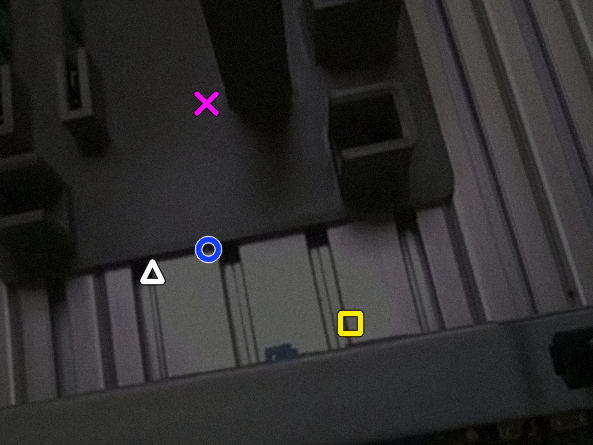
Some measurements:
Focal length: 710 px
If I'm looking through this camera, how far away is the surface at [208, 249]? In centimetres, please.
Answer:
31.0
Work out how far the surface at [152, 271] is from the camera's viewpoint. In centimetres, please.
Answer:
30.7
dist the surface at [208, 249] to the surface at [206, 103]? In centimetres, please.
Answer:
6.9
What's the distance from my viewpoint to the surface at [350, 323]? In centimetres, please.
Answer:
29.8
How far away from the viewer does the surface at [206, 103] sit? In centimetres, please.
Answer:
32.8
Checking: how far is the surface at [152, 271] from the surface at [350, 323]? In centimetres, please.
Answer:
8.9
